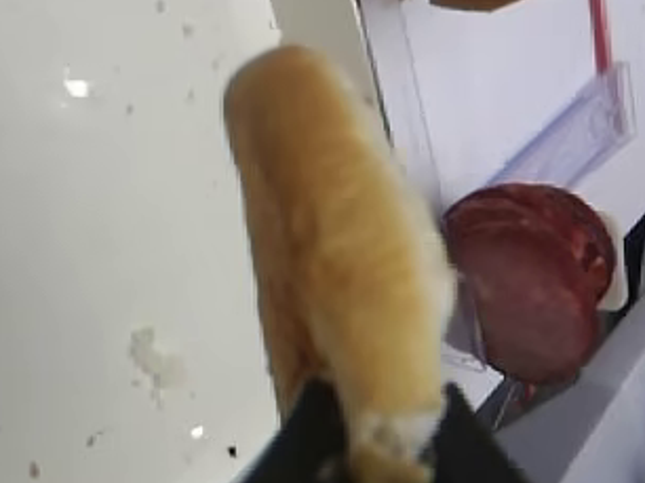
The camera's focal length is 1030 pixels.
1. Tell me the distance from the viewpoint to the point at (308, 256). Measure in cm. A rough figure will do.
Looks like 10cm.
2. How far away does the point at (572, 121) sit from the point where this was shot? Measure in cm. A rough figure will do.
Roughly 43cm from the viewpoint.
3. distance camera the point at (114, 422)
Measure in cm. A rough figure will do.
Estimated at 27cm.
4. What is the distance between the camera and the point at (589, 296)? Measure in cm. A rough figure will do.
I'd estimate 32cm.
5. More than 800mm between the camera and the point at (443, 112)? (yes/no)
no
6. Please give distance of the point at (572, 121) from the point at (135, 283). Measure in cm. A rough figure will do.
Around 23cm.
